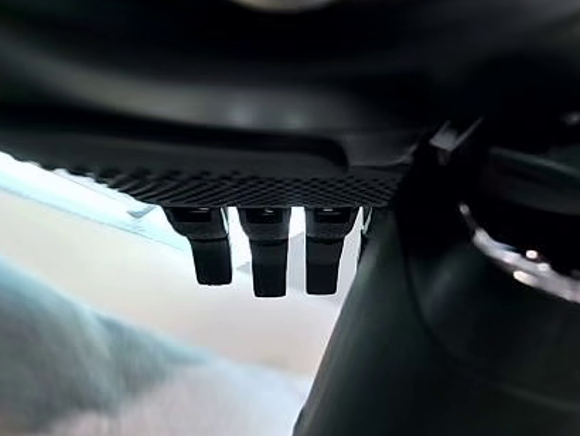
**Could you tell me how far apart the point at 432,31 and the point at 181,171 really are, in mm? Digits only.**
43

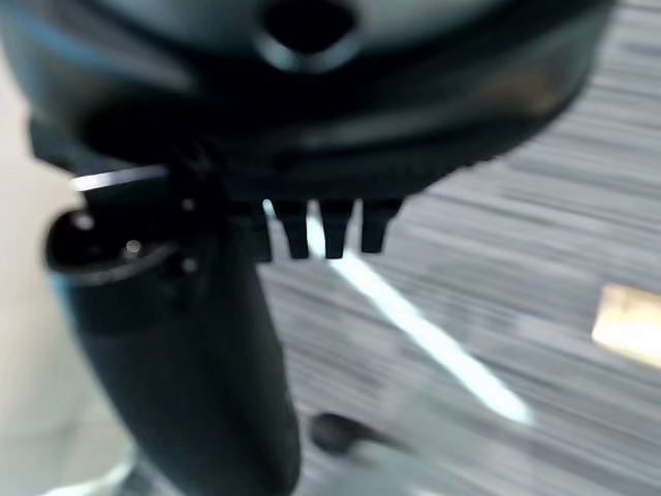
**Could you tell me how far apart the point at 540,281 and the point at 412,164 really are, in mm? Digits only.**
602

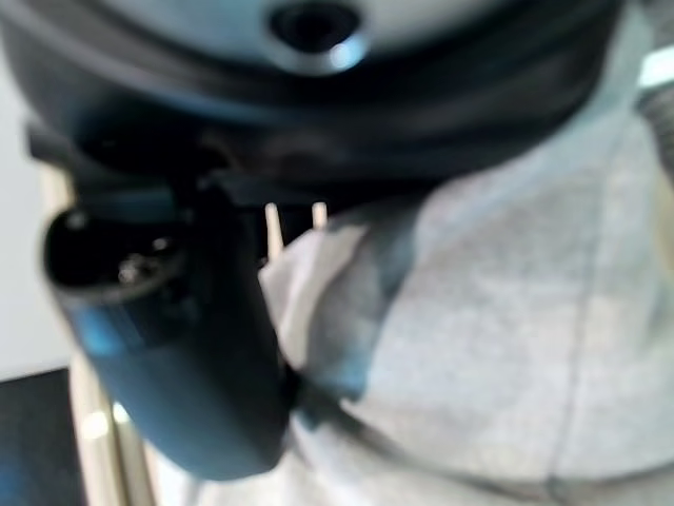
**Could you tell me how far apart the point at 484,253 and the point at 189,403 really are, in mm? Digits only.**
71

